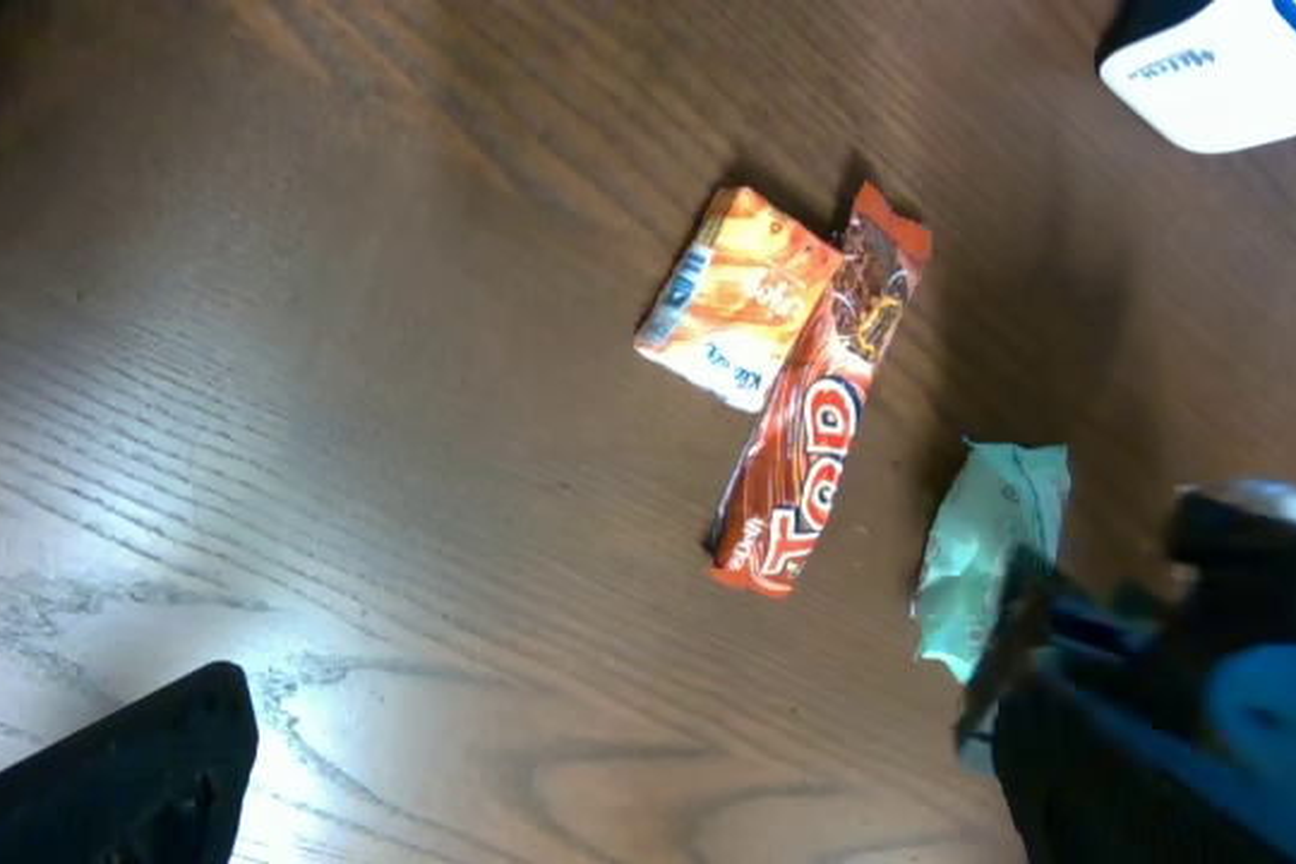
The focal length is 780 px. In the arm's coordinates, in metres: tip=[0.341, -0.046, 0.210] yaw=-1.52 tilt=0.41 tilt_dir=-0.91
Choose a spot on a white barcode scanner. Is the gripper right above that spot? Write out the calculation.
White barcode scanner: at (1234, 70)
Where the gripper would land: (422, 400)
Offset right in the image ≈ 0.319 m
Offset up in the image ≈ 0.130 m
Image right, in the arm's axes = (cos(yaw), sin(yaw)) = (cos(-1.52), sin(-1.52)) = (0.051, -0.999)
Image up, in the arm's axes = (-sin(yaw), cos(yaw)) = (0.999, 0.051)
Move = offset right × image right + offset up × image up = 0.319 × (0.051, -0.999) + 0.130 × (0.999, 0.051) = (0.146, -0.312) m
Target = tip + move = (0.341, -0.046) + (0.146, -0.312) = (0.487, -0.358) m
Distance to move = √(0.146² + (-0.312)²) = 0.344 m
Lined up (within 0.02 m)? 0.344 ≥ 0.02, so no
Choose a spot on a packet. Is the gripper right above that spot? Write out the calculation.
Packet: at (776, 502)
Where the gripper would land: (422, 400)
Offset right in the image ≈ 0.142 m
Offset up in the image ≈ -0.048 m
Image right, in the arm's axes = (cos(yaw), sin(yaw)) = (cos(-1.52), sin(-1.52)) = (0.051, -0.999)
Image up, in the arm's axes = (-sin(yaw), cos(yaw)) = (0.999, 0.051)
Move = offset right × image right + offset up × image up = 0.142 × (0.051, -0.999) + (-0.048) × (0.999, 0.051) = (-0.041, -0.144) m
Target = tip + move = (0.341, -0.046) + (-0.041, -0.144) = (0.300, -0.190) m
Distance to move = √((-0.041)² + (-0.144)²) = 0.150 m
Lined up (within 0.02 m)? 0.150 ≥ 0.02, so no
